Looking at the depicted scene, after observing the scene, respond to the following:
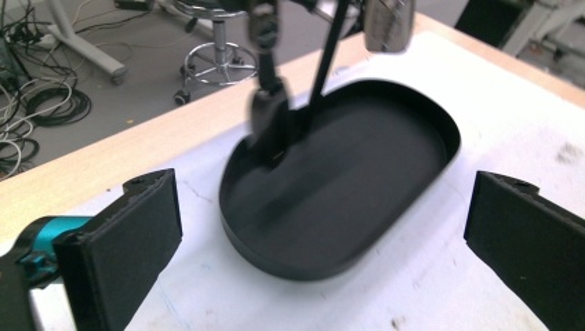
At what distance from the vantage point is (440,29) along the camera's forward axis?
61.1 centimetres

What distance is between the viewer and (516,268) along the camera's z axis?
0.076 meters

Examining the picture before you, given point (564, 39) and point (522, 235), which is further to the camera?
point (564, 39)

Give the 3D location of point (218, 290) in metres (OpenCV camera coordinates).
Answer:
(-0.057, 0.096, 0.229)

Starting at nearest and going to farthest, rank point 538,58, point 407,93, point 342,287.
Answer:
1. point 342,287
2. point 407,93
3. point 538,58

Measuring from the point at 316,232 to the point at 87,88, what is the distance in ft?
4.642

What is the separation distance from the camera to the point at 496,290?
0.257m

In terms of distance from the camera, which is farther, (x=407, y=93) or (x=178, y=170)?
(x=407, y=93)

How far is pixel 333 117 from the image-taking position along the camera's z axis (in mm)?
370

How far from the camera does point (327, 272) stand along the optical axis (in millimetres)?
232

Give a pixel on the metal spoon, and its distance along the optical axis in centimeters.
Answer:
(391, 21), 24.0 centimeters

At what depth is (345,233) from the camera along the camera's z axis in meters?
0.273

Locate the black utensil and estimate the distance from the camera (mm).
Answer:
(271,117), 239 mm

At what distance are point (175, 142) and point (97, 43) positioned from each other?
61.26 inches

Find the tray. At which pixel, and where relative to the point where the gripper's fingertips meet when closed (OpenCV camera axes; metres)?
[385, 179], offset (0.090, 0.008, 0.206)

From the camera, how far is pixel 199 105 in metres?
0.388

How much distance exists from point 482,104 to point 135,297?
50.5 centimetres

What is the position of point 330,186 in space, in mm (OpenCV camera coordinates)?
(38, 21, 303)

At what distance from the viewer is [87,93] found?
49.86 inches

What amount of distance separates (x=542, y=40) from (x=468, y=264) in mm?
2513
